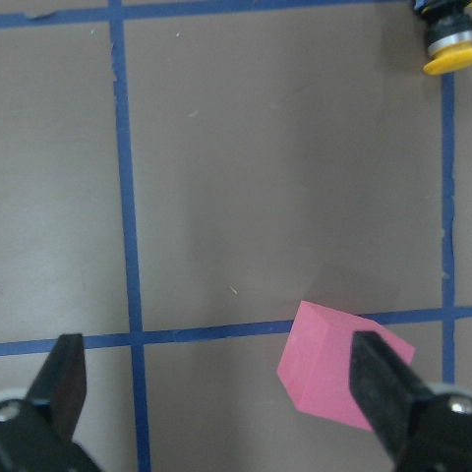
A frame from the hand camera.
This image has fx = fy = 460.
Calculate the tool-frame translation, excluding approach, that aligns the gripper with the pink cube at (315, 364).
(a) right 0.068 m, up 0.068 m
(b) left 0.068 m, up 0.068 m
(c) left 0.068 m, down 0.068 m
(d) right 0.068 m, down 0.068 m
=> d
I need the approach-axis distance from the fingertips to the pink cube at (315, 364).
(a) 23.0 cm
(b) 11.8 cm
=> b
